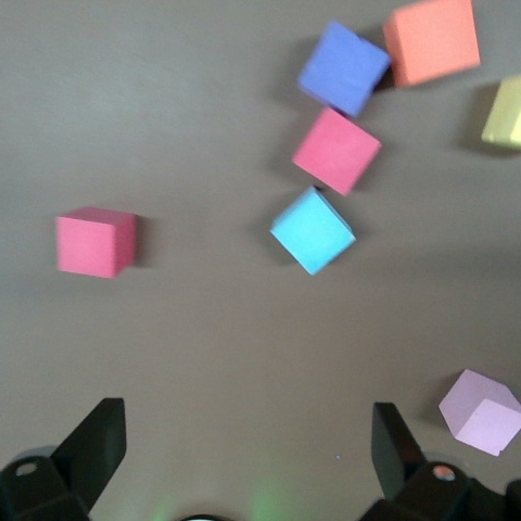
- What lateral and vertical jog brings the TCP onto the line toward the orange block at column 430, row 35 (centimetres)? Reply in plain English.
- Aligning the claw with the orange block at column 430, row 35 in the tool frame takes 14.3 centimeters right and 24.3 centimeters up.
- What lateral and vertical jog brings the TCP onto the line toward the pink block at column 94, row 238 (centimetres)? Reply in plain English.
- Aligning the claw with the pink block at column 94, row 238 in the tool frame takes 17.7 centimeters left and 6.6 centimeters up.
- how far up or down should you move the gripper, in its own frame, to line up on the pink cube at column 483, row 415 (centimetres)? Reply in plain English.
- For the arm to point straight at the pink cube at column 483, row 415, its up/down shift in the gripper's frame is 13.4 centimeters down.
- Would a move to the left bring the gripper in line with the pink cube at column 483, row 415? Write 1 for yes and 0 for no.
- 0
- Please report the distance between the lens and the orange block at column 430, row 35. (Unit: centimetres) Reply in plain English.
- From the viewpoint of this photo, the orange block at column 430, row 35 is 36.1 centimeters away.
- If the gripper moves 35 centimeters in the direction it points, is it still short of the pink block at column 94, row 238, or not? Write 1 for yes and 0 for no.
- 0
